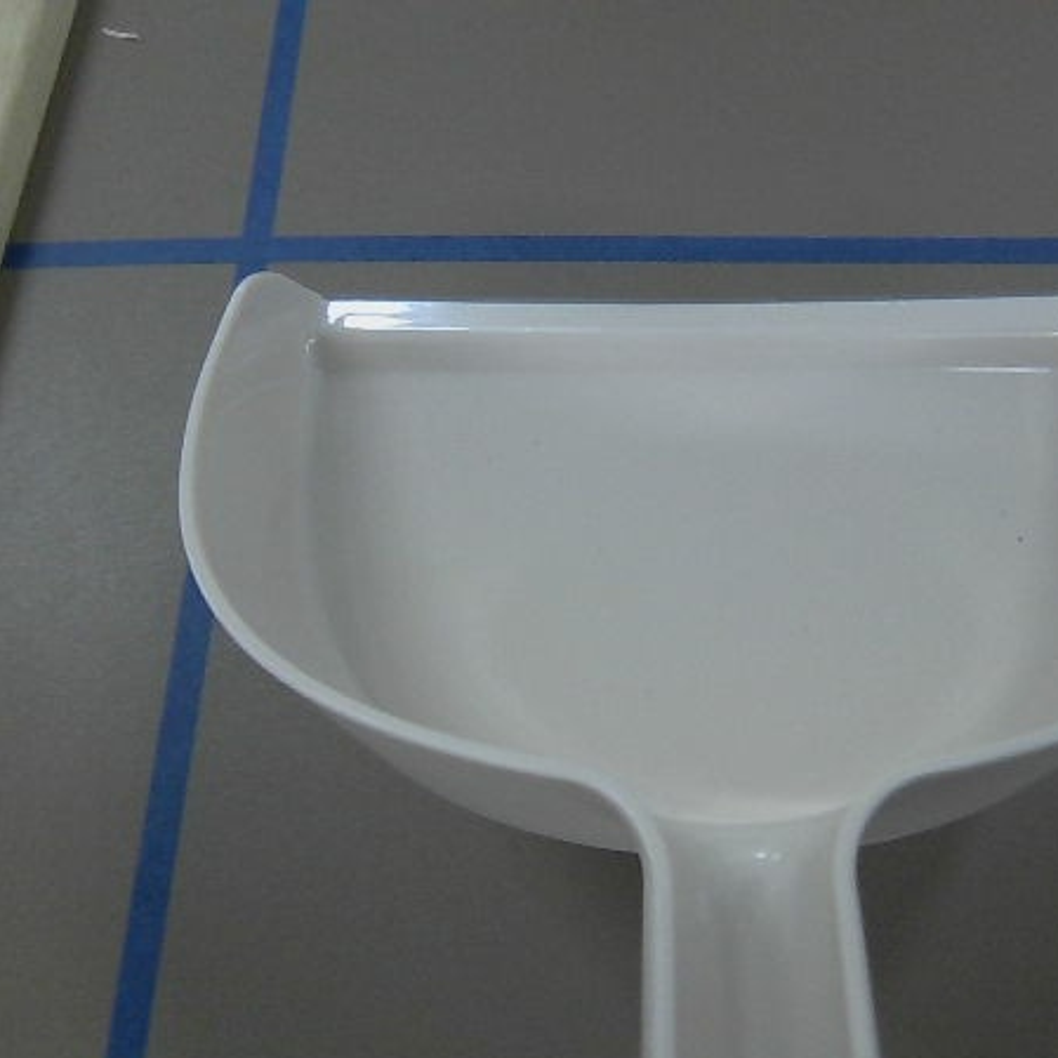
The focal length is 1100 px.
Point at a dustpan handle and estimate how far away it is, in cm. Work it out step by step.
Position in the image: (757, 979)
Edges: (646, 973), (865, 973)
Size in the image = 865 - 646 = 219 px
Physical size ≈ 2.7 cm
Depth = focal length · physical size / size in the image = 1100 · 2.7 / 219 = 13.6 cm
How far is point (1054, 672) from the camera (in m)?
0.246
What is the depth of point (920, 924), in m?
0.290
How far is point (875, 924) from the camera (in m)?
0.290
